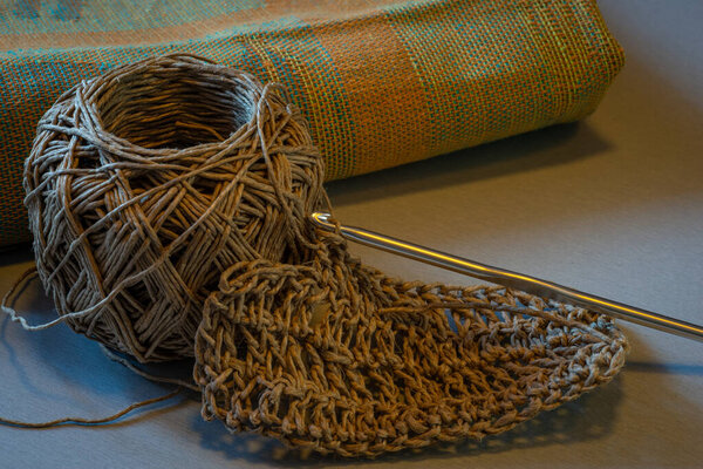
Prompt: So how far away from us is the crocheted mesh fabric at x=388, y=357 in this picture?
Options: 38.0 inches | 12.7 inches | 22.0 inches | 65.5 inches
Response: 12.7 inches

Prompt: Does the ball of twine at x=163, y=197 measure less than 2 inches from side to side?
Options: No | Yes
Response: No

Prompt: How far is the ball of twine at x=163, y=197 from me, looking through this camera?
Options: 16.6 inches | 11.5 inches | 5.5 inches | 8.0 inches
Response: 11.5 inches

